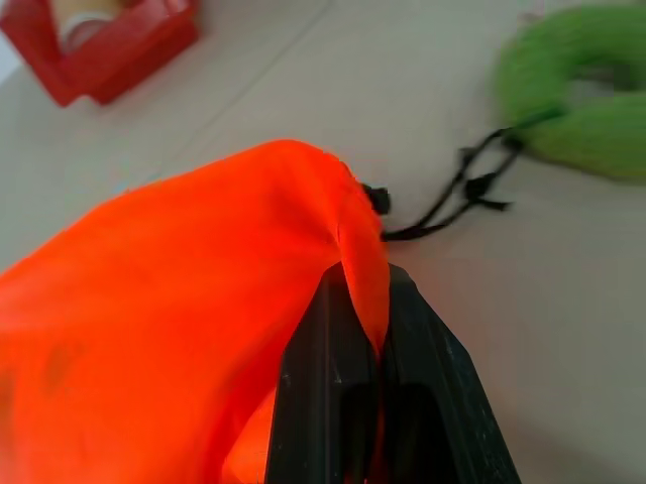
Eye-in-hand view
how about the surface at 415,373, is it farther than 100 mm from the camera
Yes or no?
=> No
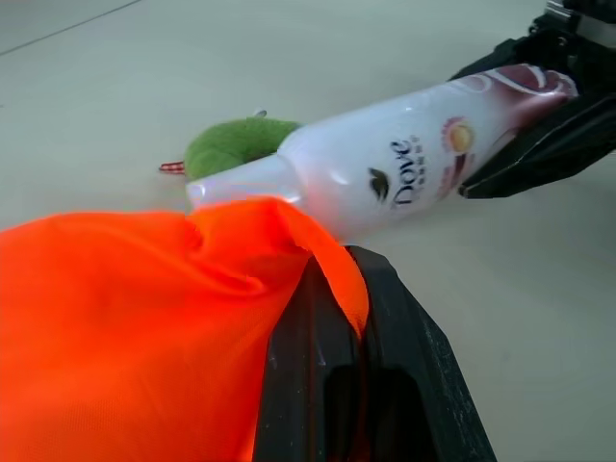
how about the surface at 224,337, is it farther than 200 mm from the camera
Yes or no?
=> No
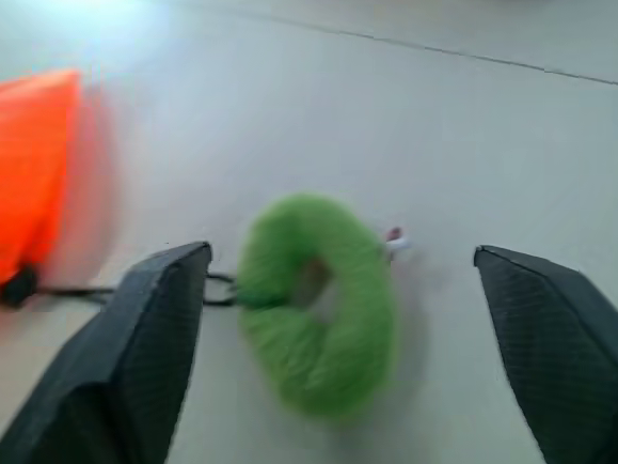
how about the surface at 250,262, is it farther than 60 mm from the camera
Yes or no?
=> Yes
